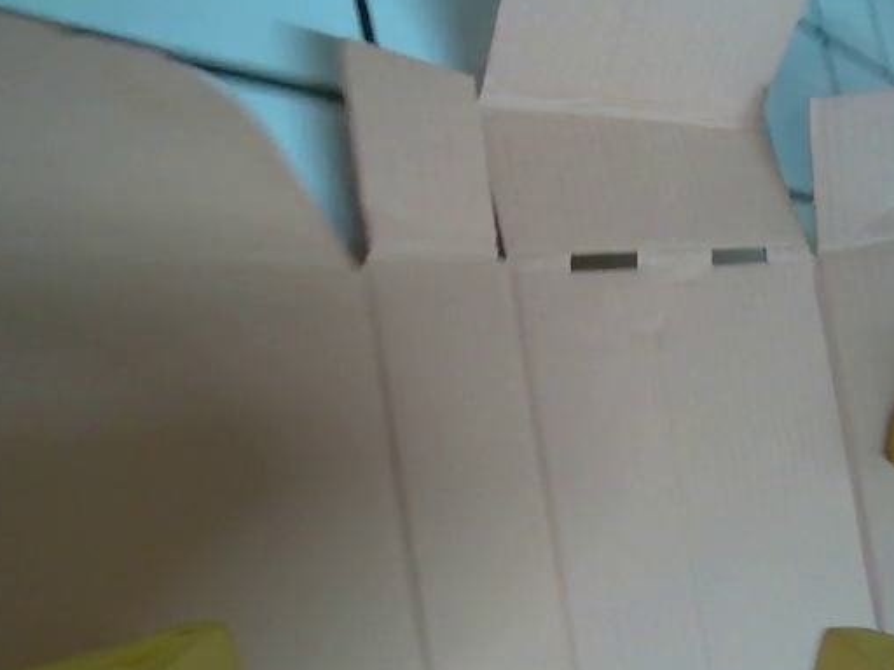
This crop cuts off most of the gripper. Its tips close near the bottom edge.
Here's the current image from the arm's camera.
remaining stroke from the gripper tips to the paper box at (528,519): 66 mm
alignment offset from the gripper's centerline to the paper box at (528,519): right by 1 mm, down by 24 mm
